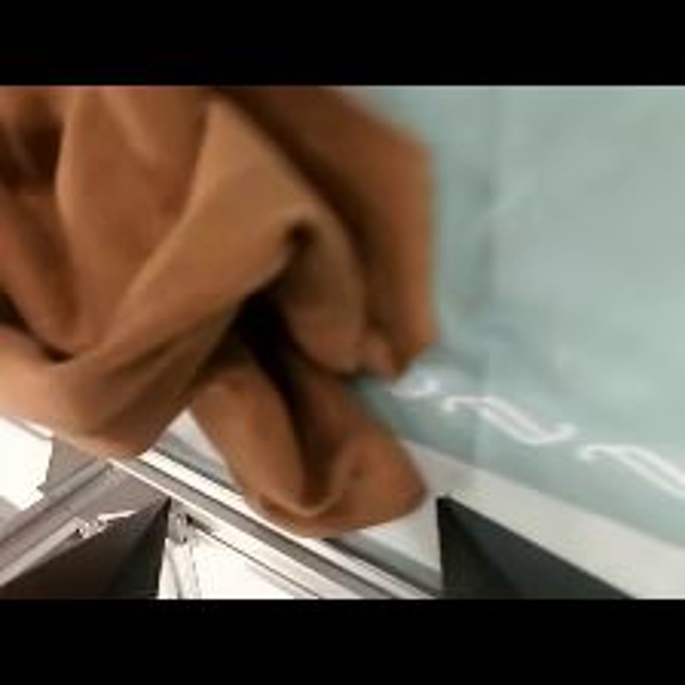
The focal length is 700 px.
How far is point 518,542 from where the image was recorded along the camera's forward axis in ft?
0.530

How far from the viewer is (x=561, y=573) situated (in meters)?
0.144

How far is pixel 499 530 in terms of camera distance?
17.0 cm

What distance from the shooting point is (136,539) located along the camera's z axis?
16.2 centimetres

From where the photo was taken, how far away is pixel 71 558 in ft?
0.490

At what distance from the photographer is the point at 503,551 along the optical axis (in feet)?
0.513

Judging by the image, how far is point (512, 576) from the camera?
0.482 ft

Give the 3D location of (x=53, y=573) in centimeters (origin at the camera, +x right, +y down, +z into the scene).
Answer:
(-4.9, 3.9, 14.1)

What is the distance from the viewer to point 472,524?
0.572ft

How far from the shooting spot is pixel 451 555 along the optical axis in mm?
184
